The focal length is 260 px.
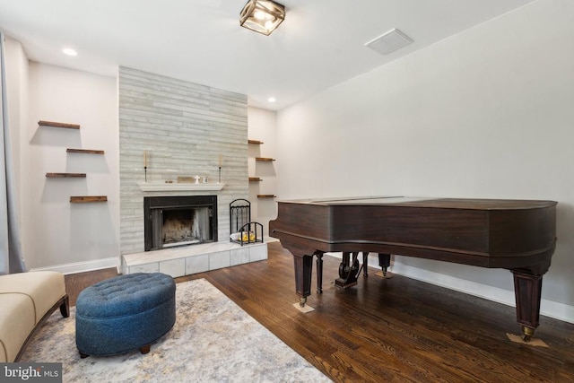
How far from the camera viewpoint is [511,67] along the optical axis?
2.50 m

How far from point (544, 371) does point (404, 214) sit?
1247 mm

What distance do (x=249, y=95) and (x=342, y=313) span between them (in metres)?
3.87

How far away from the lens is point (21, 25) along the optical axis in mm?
2686

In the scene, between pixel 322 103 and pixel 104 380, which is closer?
pixel 104 380

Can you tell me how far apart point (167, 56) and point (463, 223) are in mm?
3655

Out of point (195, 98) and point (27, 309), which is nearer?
point (27, 309)

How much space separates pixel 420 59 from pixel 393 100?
0.54 m

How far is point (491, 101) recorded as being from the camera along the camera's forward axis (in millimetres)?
2631

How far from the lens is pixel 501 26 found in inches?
101

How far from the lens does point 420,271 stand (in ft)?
10.7

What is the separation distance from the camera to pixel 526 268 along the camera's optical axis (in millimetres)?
1833

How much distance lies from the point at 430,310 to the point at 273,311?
1.46m

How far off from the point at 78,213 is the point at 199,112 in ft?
7.45

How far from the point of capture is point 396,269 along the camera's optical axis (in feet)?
11.5

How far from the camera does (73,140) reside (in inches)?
144

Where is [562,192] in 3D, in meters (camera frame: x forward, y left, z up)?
(2.25, -2.37, -0.01)

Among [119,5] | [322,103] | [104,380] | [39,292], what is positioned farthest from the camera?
[322,103]

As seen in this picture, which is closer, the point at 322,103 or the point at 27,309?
the point at 27,309

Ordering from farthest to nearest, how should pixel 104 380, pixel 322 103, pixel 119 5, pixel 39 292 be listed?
pixel 322 103
pixel 119 5
pixel 39 292
pixel 104 380

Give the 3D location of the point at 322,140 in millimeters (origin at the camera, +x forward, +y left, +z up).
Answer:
(4574, -620, 894)

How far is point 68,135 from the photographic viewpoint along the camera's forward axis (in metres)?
3.63

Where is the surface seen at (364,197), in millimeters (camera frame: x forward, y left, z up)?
(3318, -985, -80)
